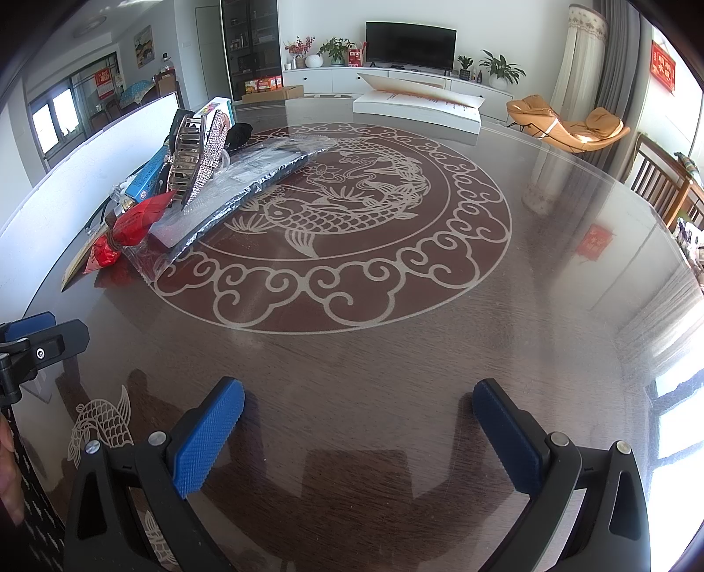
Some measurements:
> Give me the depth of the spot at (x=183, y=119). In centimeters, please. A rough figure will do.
15
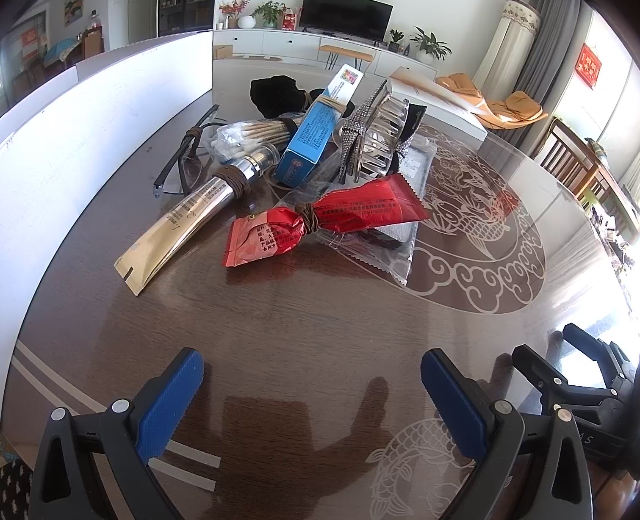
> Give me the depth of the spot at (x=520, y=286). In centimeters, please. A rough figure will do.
20
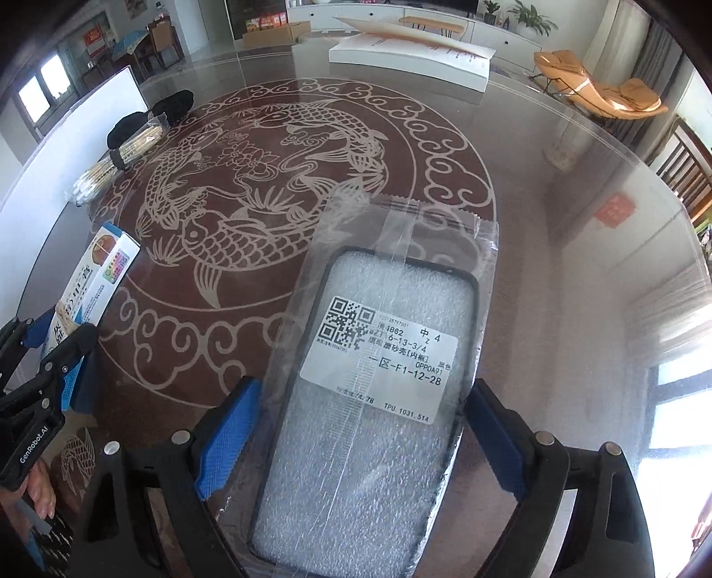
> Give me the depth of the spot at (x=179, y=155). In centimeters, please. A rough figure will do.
19
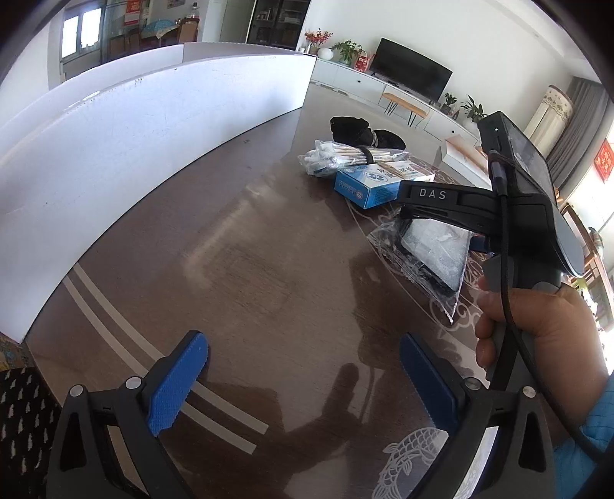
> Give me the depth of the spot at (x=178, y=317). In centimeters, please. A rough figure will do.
12
